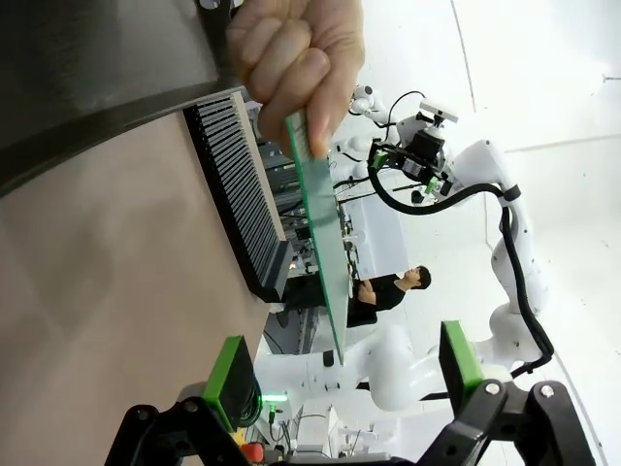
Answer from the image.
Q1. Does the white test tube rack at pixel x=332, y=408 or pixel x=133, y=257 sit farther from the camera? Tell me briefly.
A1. I don't see the white test tube rack anywhere in the frame.

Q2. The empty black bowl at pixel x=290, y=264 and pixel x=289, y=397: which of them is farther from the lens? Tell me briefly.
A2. I can't tell, because I don't see any empty black bowl.

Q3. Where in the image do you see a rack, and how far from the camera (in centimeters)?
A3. x=233, y=176, 57.2 centimetres

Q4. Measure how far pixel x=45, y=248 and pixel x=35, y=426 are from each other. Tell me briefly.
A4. I'd say 13.3 centimetres.

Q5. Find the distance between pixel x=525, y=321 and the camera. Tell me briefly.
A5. About 64.3 centimetres from the camera.

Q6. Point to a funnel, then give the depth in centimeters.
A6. I don't see the funnel anywhere in the frame.

